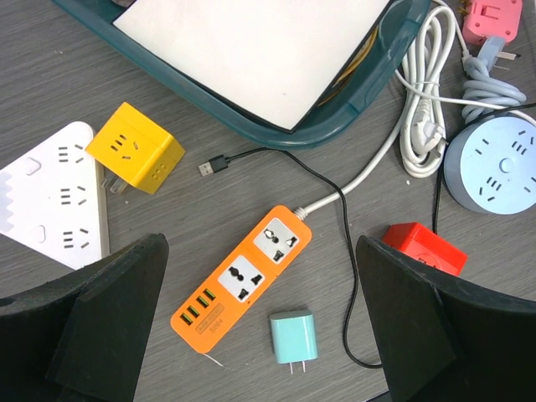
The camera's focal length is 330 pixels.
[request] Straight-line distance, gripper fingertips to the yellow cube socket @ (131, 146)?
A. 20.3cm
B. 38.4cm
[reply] A. 20.3cm
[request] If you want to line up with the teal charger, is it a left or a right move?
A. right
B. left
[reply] A. right
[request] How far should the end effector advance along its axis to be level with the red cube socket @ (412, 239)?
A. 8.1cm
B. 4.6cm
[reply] A. 8.1cm
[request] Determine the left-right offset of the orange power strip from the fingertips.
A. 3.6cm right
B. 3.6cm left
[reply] B. 3.6cm left
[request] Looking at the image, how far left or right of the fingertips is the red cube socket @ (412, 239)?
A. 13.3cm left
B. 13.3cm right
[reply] B. 13.3cm right
